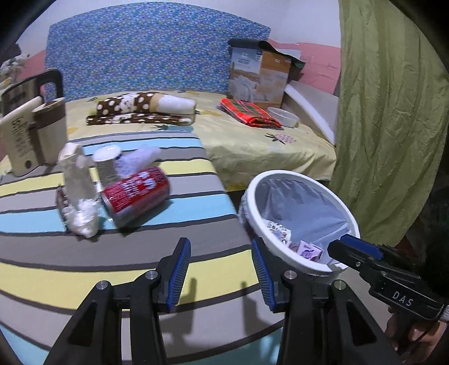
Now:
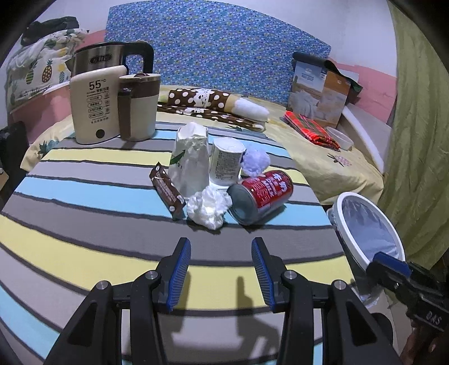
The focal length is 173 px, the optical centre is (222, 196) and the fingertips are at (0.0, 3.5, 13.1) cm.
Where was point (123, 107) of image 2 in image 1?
[34, 140]
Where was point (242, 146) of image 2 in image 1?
[116, 151]
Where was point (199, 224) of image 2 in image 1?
[79, 234]
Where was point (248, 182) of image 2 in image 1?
[107, 188]
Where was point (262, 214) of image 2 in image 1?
[126, 217]
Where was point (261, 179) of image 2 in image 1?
[124, 181]
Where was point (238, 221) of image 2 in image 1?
[115, 227]
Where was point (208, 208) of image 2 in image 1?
[79, 219]
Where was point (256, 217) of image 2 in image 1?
[121, 221]
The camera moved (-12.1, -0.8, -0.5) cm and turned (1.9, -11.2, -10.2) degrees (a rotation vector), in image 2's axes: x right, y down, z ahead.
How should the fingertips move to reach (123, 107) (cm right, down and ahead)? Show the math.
Match in image 1: (34, 140)
Lens distortion: too large to triangulate
Depth ≈ 22.5 cm
Right of the camera ≈ -16.6 cm
Down from the camera ≈ -14.8 cm
Offset = (right, down, depth) − fingertips = (-16.6, -14.8, 22.5) − (0.0, 3.5, 13.1) = (-16.6, -18.3, 9.4) cm
Is that point where the fingertips would close? no
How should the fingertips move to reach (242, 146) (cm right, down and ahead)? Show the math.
Match in image 1: (116, 151)
Lens distortion: too large to triangulate
Depth ≈ 24.0 cm
Right of the camera ≈ 2.8 cm
Down from the camera ≈ -7.2 cm
Offset = (right, down, depth) − fingertips = (2.8, -7.2, 24.0) − (0.0, 3.5, 13.1) = (2.8, -10.7, 10.9) cm
Is that point where the fingertips would close? no
